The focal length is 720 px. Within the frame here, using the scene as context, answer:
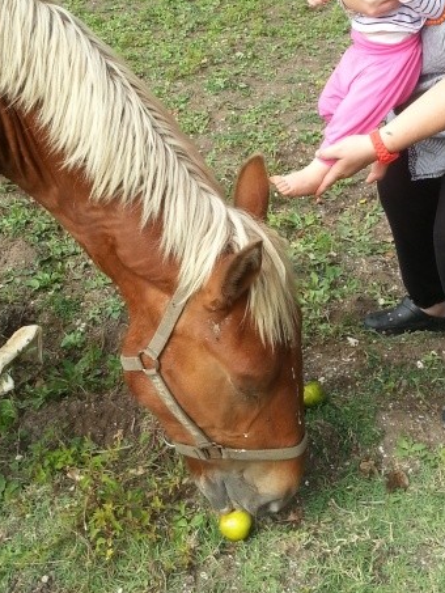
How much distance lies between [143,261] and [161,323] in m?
0.18

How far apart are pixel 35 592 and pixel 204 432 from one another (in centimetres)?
89

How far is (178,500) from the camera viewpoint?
2678 millimetres

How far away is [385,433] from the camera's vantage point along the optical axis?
9.28 ft

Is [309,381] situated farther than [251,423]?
Yes

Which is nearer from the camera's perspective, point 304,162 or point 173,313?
point 173,313

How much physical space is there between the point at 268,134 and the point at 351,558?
9.36ft

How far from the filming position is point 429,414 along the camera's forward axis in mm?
2883

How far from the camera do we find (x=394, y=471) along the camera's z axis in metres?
2.70

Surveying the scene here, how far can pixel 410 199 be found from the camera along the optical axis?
270 centimetres

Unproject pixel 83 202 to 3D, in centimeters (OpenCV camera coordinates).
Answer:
(-40, -28, 210)

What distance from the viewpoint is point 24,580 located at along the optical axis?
8.35 ft

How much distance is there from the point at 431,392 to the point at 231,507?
1.04 metres

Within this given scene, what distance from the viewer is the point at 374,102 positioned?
2142mm

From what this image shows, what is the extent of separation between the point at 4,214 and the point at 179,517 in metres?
2.31

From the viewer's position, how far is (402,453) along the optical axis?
9.02ft

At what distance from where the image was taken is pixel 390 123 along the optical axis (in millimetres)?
1972

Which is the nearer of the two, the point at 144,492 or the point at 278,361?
the point at 278,361

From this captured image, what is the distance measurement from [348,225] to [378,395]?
3.82 ft

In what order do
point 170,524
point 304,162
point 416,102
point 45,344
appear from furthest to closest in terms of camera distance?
point 304,162
point 45,344
point 170,524
point 416,102

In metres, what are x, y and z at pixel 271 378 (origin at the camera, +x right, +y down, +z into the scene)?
(0.14, 0.23, 2.04)

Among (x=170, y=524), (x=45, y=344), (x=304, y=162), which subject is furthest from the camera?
(x=304, y=162)

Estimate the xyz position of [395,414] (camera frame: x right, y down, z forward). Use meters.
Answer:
(0.70, 0.47, 2.89)
